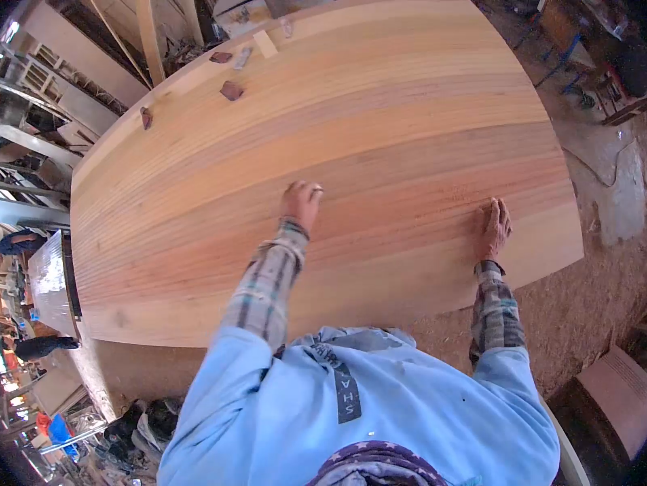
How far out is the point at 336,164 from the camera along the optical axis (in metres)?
0.577

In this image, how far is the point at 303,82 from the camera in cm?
60.4

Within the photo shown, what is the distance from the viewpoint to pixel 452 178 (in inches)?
20.86

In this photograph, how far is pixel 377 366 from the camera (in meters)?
0.287

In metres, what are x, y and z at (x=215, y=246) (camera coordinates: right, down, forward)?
(-0.317, 0.013, 0.685)

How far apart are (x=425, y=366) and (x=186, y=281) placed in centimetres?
72.5

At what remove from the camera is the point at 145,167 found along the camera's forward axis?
734 millimetres

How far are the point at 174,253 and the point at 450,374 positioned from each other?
0.813 m

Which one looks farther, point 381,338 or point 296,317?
point 296,317

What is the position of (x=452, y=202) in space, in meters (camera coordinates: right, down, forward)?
(0.311, -0.096, 0.535)

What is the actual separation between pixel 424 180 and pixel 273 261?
1.280ft

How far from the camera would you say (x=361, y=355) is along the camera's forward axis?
1.030 ft

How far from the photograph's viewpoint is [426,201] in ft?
1.787

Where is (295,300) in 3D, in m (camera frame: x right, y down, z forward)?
(-0.074, 0.151, 0.641)

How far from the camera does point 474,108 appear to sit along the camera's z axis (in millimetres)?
504

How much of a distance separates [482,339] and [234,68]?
3.348 feet

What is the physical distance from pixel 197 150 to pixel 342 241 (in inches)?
21.37

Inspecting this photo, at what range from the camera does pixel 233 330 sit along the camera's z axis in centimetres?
31.5

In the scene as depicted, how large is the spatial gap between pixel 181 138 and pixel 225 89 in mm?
225
